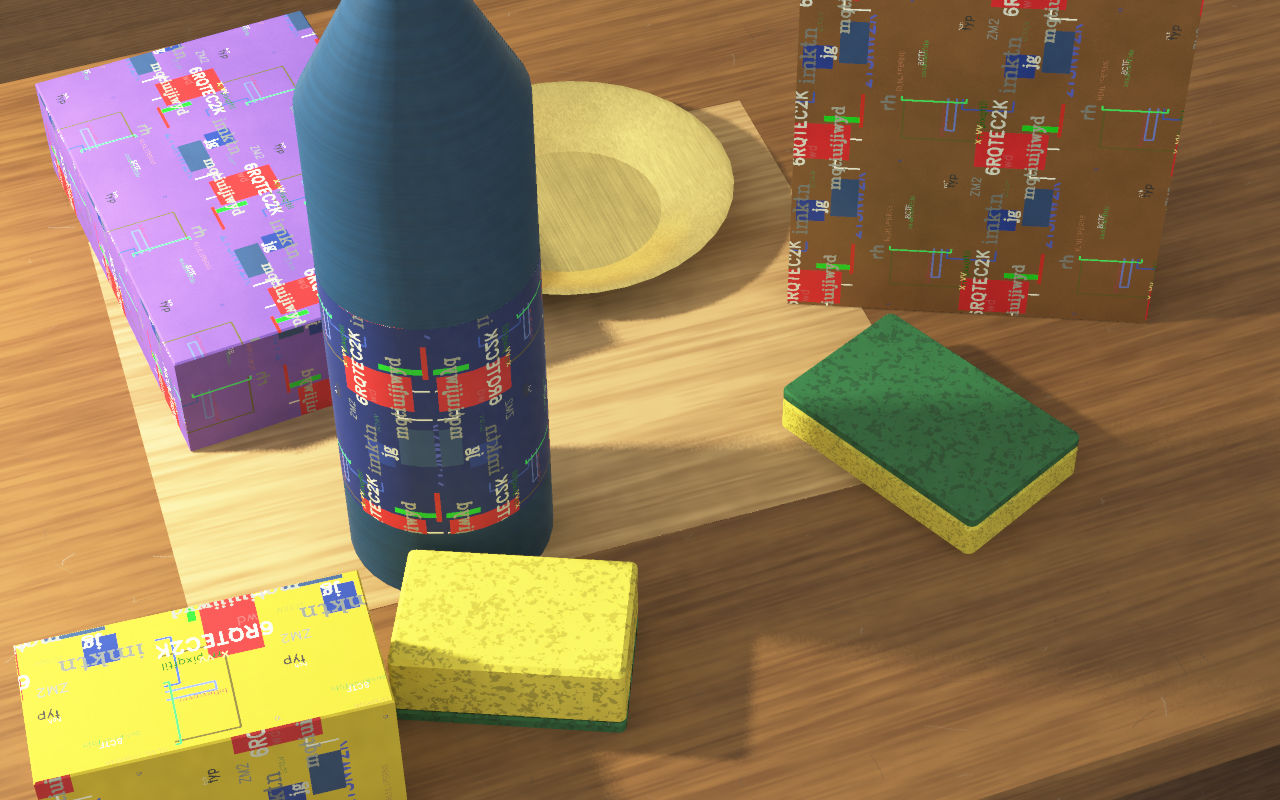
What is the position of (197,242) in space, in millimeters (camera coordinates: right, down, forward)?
(-200, -71, 1138)

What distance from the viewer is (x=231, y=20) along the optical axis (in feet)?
8.749

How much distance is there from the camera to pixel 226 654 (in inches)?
37.00

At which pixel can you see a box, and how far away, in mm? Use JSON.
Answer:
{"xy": [202, 219], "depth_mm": 1149}

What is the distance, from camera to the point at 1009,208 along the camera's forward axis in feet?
3.714

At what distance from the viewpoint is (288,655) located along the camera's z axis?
3.082ft

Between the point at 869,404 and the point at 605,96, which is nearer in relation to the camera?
the point at 869,404

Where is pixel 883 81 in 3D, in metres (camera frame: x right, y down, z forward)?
(0.105, -0.138, 1.088)

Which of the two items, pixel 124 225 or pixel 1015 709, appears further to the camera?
pixel 124 225

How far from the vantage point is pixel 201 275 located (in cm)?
112.2

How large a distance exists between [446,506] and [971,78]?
29.3cm

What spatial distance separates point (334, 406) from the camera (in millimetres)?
1019

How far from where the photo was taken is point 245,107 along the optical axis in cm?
120.8

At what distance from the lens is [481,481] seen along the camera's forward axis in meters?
1.013

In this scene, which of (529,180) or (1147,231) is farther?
(1147,231)

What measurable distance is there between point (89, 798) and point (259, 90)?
0.424m

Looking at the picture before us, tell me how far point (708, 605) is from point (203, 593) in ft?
0.699

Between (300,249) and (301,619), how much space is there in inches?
9.37
